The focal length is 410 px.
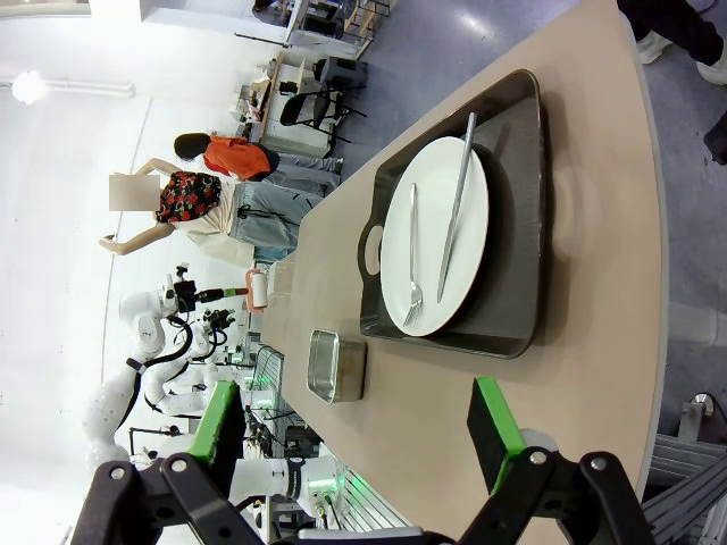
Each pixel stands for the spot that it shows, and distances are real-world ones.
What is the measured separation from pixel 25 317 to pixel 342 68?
4470 mm

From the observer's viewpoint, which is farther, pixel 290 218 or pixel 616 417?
pixel 290 218

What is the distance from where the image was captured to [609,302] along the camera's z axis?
281 millimetres

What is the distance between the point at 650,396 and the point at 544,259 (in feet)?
0.53

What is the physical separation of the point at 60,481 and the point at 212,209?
4.42m

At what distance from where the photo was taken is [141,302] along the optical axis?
101.0 cm

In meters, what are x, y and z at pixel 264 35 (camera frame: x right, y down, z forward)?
(-0.981, -2.381, 3.455)

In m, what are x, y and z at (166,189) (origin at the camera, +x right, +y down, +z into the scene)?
(-1.020, -0.466, 1.920)

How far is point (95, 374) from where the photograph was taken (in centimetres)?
400.8

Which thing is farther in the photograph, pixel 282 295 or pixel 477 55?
pixel 282 295

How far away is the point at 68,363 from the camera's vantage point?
386.6 cm

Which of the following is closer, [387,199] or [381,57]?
[387,199]

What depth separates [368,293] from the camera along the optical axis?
0.69m

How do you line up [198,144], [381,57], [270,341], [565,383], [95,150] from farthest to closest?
[95,150]
[198,144]
[381,57]
[270,341]
[565,383]

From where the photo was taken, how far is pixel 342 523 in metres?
1.03

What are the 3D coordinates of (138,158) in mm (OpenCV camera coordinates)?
(-2783, -1489, 4386)

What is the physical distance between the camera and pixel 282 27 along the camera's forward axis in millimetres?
3401

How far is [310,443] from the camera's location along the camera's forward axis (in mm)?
2230

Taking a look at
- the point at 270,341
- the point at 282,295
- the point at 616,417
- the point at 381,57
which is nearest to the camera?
the point at 616,417

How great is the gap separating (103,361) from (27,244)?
172.4cm

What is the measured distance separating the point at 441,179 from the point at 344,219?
1.393ft

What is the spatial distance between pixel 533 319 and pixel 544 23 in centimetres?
166.4

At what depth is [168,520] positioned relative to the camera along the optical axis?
3.70 inches
